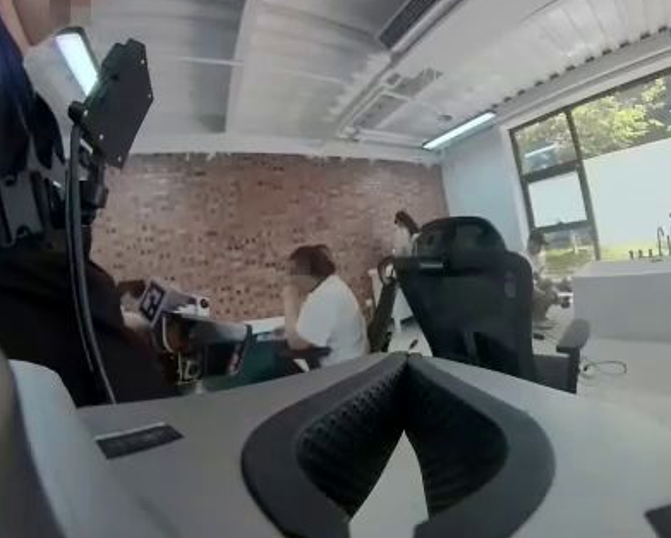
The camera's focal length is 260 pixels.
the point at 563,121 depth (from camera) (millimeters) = 3073
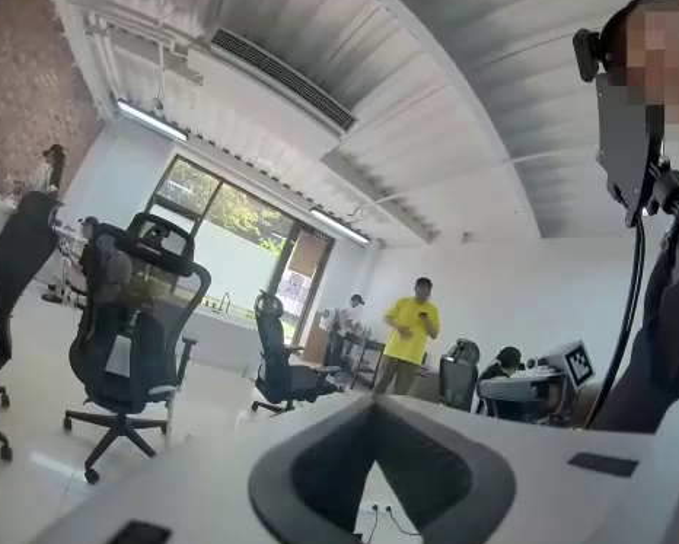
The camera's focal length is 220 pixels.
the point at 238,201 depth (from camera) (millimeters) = 5457
